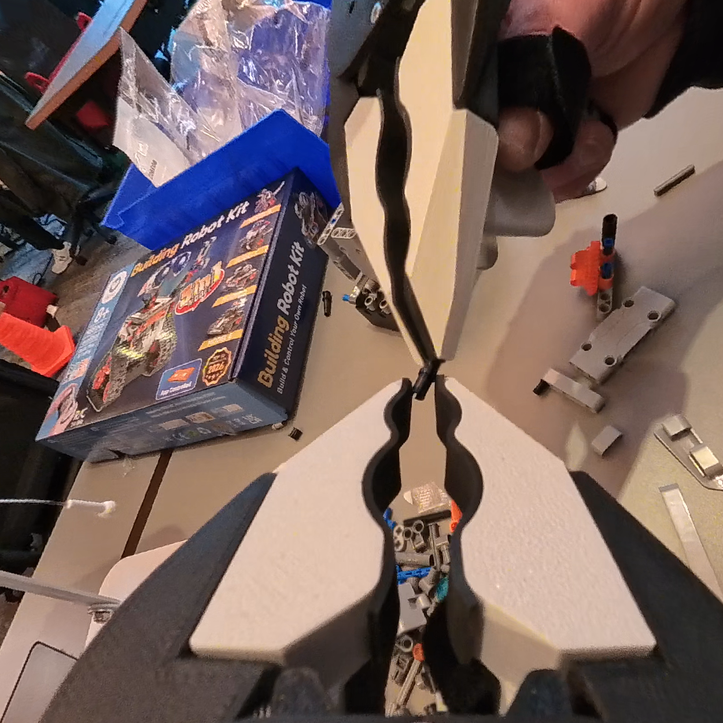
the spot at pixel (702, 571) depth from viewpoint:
16.1 centimeters
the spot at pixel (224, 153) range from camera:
46.6 centimeters
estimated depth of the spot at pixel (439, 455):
27.8 centimeters
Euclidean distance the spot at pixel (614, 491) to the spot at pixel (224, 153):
42.7 centimeters
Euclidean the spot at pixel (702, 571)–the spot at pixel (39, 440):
58.8 centimeters
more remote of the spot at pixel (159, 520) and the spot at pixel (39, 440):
The spot at pixel (39, 440)
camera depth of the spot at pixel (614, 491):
20.4 centimeters
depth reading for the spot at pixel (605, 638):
5.5 centimeters
